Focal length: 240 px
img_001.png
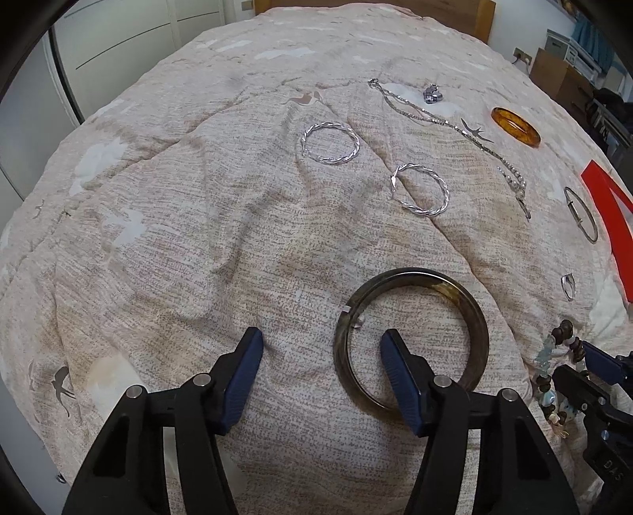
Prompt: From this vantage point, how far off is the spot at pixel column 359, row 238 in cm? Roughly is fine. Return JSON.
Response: {"estimate_cm": 12}

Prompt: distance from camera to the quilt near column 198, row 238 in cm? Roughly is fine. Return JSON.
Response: {"estimate_cm": 12}

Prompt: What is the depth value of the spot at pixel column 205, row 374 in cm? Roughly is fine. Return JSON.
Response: {"estimate_cm": 7}

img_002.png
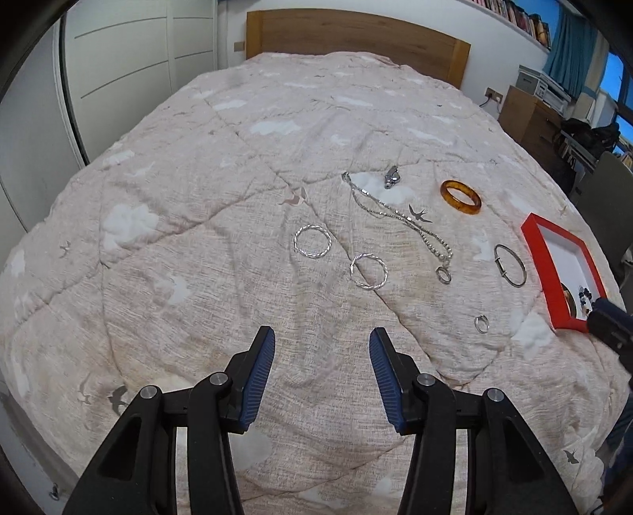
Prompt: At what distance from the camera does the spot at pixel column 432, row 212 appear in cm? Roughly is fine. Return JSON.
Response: {"estimate_cm": 30}

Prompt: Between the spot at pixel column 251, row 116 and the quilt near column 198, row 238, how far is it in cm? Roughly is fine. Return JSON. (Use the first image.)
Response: {"estimate_cm": 11}

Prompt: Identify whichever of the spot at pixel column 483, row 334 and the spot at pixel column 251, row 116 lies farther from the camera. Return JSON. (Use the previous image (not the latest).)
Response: {"estimate": "spot at pixel column 251, row 116"}

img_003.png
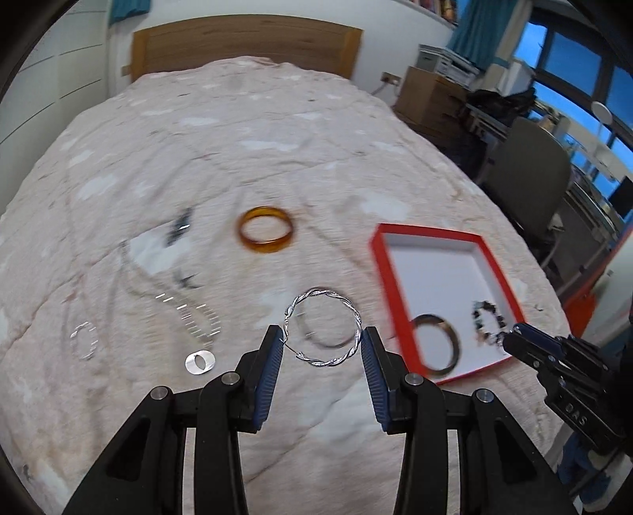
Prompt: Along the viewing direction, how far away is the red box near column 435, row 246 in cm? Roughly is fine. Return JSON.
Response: {"estimate_cm": 36}

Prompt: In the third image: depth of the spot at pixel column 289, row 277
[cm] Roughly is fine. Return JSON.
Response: {"estimate_cm": 27}

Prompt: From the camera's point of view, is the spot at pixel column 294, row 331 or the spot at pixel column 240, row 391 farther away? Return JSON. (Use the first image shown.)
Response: {"estimate": "spot at pixel column 294, row 331"}

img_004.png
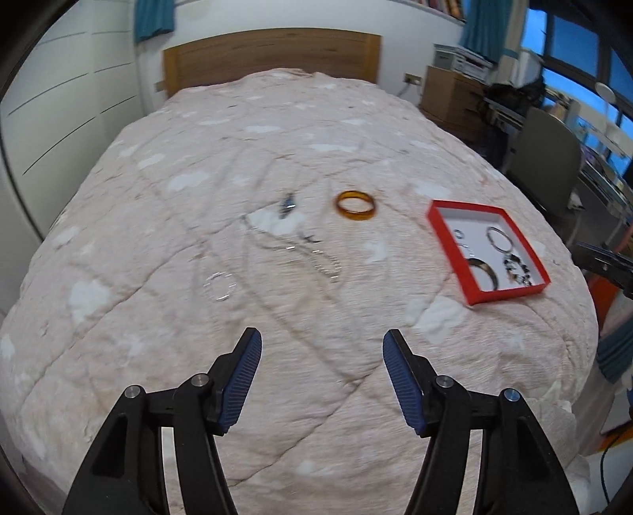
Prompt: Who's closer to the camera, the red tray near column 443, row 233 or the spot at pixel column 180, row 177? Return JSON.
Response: {"estimate": "red tray near column 443, row 233"}

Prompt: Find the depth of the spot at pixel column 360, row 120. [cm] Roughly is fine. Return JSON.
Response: {"estimate_cm": 81}

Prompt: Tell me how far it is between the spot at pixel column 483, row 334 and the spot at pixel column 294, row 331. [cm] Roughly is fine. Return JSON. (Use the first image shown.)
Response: {"estimate_cm": 9}

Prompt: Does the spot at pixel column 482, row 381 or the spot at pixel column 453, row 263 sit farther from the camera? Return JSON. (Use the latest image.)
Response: {"estimate": "spot at pixel column 453, row 263"}

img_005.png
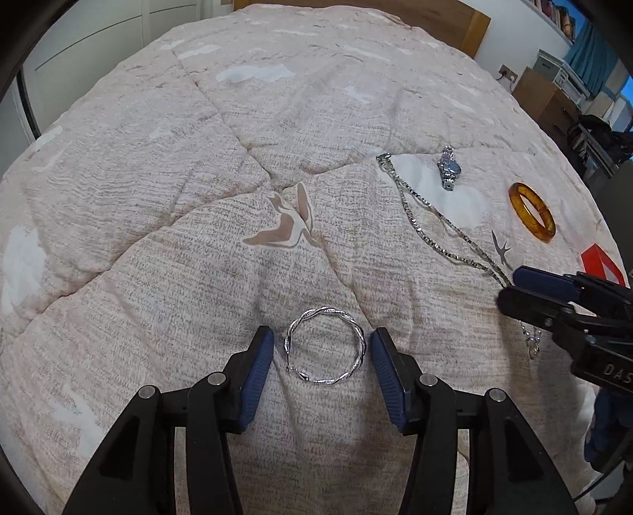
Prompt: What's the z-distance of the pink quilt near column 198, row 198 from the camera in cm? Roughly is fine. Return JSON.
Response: {"estimate_cm": 11}

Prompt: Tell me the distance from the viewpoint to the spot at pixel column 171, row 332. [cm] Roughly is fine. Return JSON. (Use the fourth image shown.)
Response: {"estimate_cm": 26}

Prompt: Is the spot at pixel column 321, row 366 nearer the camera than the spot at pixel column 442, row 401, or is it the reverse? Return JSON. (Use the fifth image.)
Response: {"estimate": "spot at pixel column 442, row 401"}

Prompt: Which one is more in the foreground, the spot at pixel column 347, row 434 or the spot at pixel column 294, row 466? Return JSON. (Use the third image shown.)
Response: {"estimate": "spot at pixel column 294, row 466"}

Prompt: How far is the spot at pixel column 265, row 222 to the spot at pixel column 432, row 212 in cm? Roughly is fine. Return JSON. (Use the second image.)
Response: {"estimate_cm": 22}

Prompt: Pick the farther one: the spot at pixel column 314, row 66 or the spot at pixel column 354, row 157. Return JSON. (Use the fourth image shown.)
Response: {"estimate": "spot at pixel column 314, row 66"}

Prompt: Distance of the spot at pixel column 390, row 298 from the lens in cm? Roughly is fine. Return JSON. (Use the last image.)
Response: {"estimate_cm": 11}

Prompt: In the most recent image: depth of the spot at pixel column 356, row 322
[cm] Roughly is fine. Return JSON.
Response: {"estimate_cm": 11}

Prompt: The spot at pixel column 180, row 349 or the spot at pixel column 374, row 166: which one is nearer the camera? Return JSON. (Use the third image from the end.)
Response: {"estimate": "spot at pixel column 180, row 349"}

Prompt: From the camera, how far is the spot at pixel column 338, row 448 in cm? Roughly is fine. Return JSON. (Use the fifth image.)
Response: {"estimate_cm": 9}

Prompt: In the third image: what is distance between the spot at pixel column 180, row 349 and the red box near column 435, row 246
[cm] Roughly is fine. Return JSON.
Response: {"estimate_cm": 37}

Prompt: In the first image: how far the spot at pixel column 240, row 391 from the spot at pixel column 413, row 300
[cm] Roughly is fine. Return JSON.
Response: {"estimate_cm": 9}

